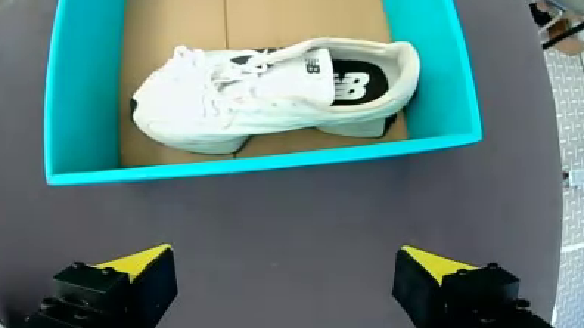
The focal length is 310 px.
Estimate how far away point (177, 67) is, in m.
0.28
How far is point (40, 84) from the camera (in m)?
0.35
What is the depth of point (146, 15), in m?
0.36
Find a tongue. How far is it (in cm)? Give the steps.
Pixel: (306, 77)
Edges: (255, 77), (332, 77)
Span in the image = 332 - 255 = 77 px
True span ~ 6.6 cm
Distance = focal length * true span / span in the image = 310 * 6.6 / 77 = 26.6 cm
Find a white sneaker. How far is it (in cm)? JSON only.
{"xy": [204, 101], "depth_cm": 27.1}
